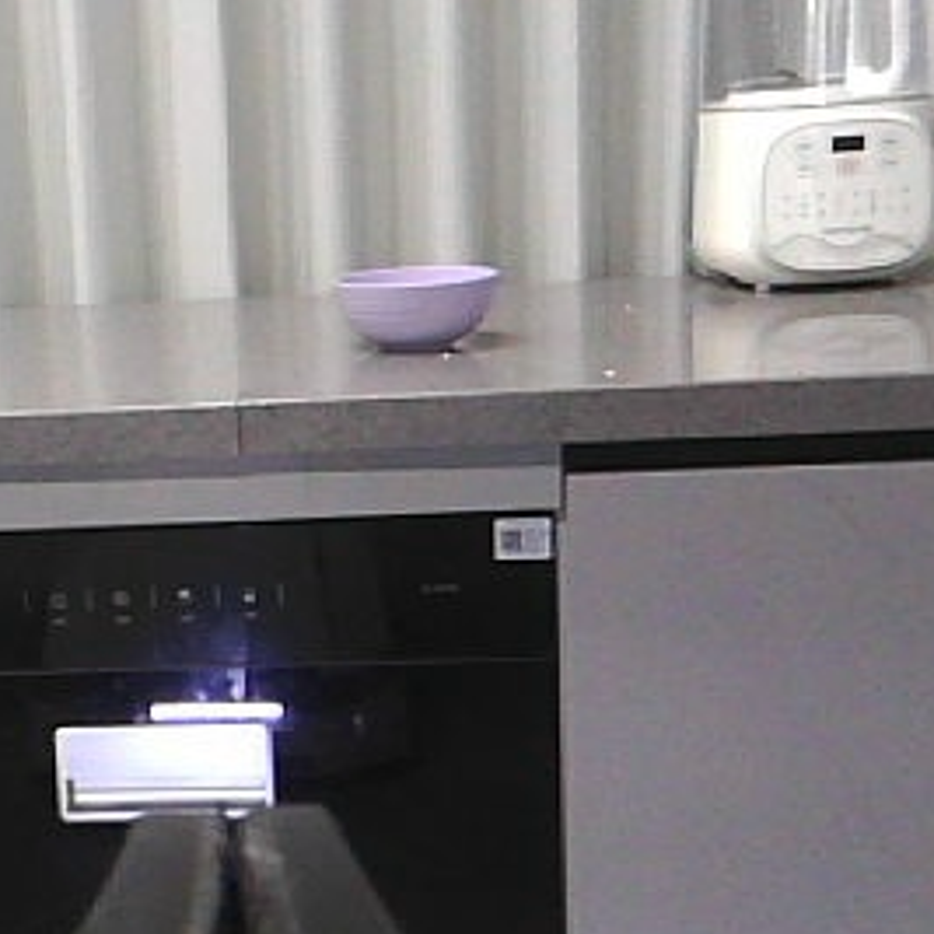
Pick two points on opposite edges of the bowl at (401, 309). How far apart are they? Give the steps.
Real size ~ 11.6 cm
Edge pixels: (344, 309), (487, 309)
Size in pixels = 487 - 344 = 143 px
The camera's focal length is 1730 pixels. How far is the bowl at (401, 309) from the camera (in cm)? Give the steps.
Distance = focal length * real size / size in pixels = 1730 * 11.6 / 143 = 140.3 cm
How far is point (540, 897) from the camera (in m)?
1.277
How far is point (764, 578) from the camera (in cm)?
119.3
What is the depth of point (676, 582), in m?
1.200
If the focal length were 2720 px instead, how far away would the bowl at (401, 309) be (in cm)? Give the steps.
Distance = focal length * real size / size in pixels = 2720 * 11.6 / 143 = 220.6 cm
